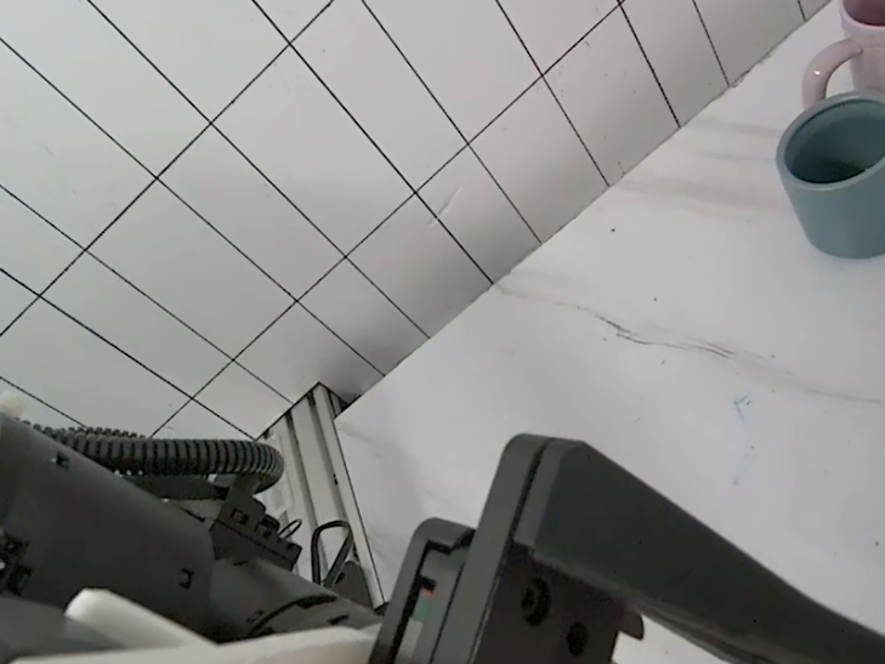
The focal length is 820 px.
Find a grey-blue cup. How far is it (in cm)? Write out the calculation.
Location: (843, 158)
Edge pixels: (828, 100), (879, 253)
Apparent size = sqrt((879 - 828)^2 + (253 - 100)^2) = 161 px
Actual size ≈ 9.7 cm
Distance = focal length * actual size / apparent size = 820 * 9.7 / 161 = 49.4 cm
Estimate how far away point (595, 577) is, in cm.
14.0
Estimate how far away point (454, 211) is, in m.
0.730
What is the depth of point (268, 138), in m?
0.634
